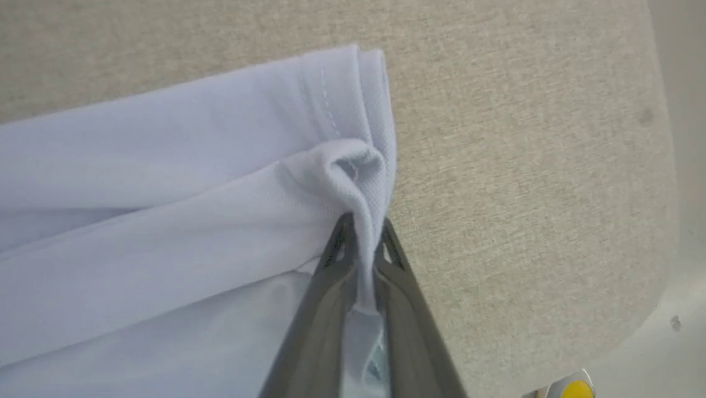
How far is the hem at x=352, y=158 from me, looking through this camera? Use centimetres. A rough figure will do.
~10 centimetres

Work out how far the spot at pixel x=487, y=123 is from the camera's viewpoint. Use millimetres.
~128 millimetres

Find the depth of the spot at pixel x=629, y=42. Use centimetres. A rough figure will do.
~14 centimetres

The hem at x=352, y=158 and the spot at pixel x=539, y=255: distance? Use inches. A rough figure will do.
~4 inches

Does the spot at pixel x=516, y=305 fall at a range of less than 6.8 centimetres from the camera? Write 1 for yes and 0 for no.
0

